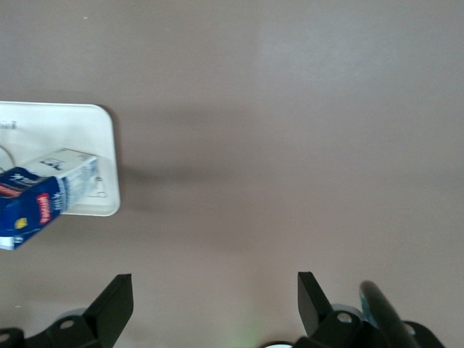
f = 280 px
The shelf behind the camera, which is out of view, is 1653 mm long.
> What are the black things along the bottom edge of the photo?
Parts of the gripper
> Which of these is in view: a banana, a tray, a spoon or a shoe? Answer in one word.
Tray
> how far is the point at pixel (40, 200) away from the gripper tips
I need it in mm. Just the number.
348
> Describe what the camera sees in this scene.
A plain, greyish surface fills most of the view, with a white tray partly visible at the left edge and a printed carton lying across it. Dark gripper parts reach in from the bottom of the picture.
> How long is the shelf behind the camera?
1653 mm
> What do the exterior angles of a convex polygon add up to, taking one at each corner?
They always add up to 360 degrees.
